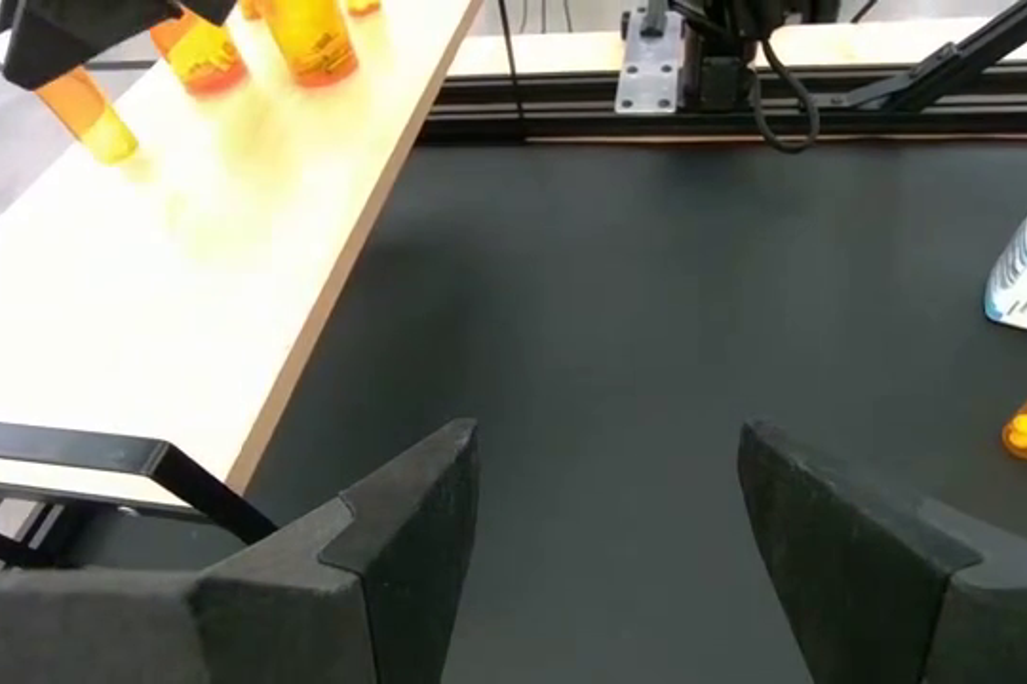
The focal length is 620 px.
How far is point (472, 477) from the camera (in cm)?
9.9
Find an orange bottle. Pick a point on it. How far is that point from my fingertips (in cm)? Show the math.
Where the fingertips would meet: pixel (607, 456), depth ≈ 11.0 cm
Orange bottle: pixel (193, 40), depth ≈ 33.8 cm
Ahead = object depth - fingertip depth = 33.8 - 11.0 = 22.8 cm
Right of the fingertips ≈ -20.8 cm
Down from the fingertips ≈ -19.0 cm
Total distance = sqrt(ahead^2 + right^2 + down^2) = sqrt(22.8^2 + (-20.8)^2 + (-19.0)^2) = 36.2 cm
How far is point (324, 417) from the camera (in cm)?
39.0
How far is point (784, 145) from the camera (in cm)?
47.0
